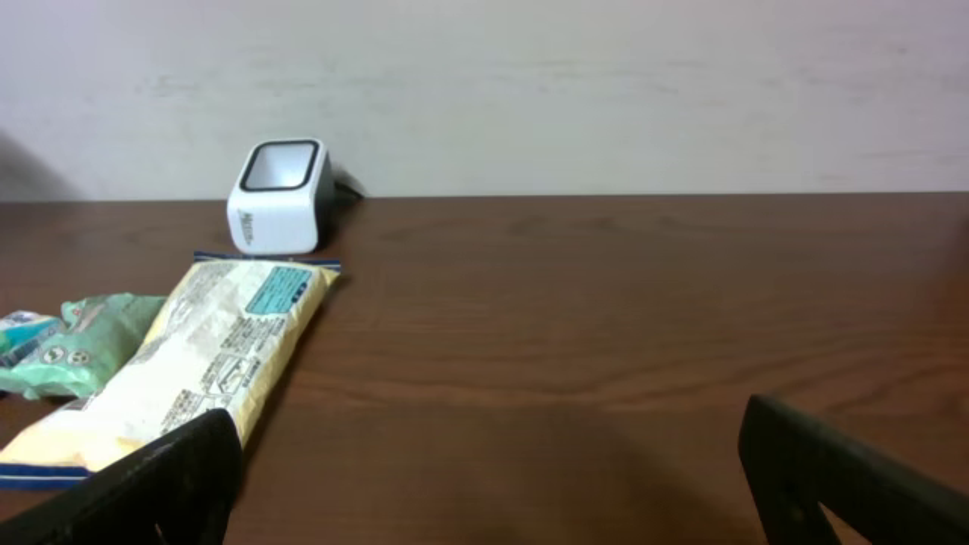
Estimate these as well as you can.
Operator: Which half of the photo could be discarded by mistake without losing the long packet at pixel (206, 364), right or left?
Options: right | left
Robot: right
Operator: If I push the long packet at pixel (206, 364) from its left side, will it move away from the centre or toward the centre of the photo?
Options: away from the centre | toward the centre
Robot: toward the centre
